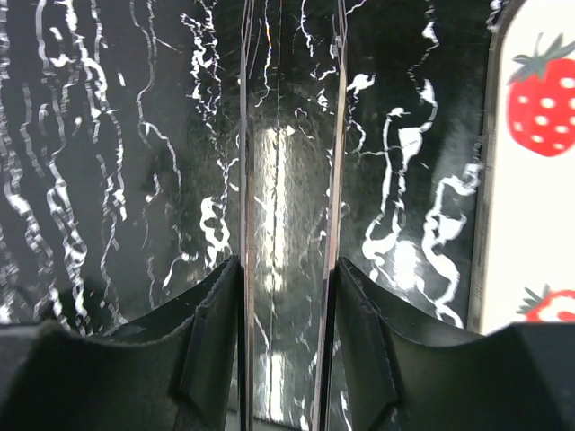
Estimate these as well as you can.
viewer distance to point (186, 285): 12.1in
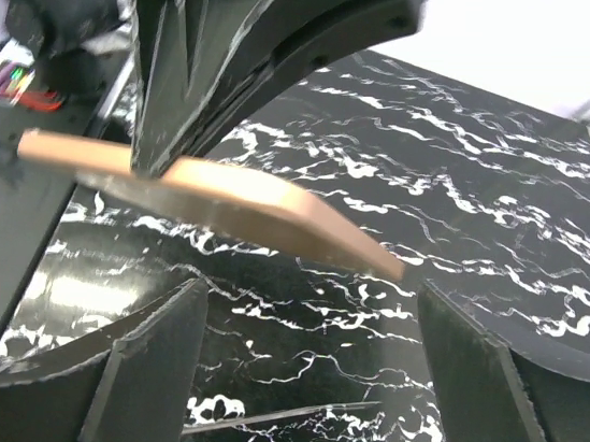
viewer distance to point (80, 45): 15.7in
